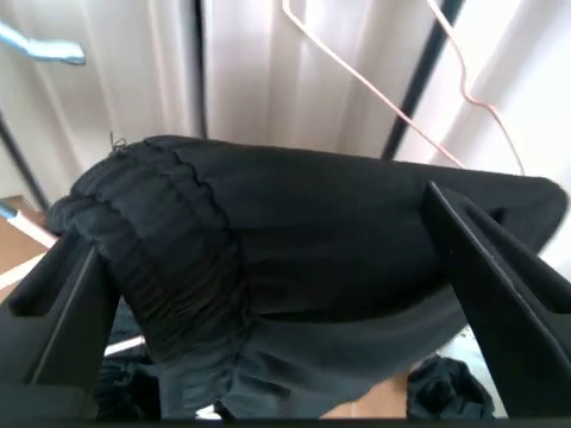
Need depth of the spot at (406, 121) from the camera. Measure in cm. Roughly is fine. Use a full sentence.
The camera is separated from the spot at (406, 121) by 50 centimetres.

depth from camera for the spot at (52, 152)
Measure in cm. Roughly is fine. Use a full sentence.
Seen from the camera, the spot at (52, 152) lies at a depth of 109 centimetres.

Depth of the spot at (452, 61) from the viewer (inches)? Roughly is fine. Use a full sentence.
The spot at (452, 61) sits 25 inches from the camera.

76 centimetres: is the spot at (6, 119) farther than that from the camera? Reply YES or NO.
YES

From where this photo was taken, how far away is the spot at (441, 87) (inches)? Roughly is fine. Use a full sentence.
Looking through the camera, the spot at (441, 87) is about 27 inches away.

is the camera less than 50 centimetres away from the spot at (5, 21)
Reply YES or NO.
NO

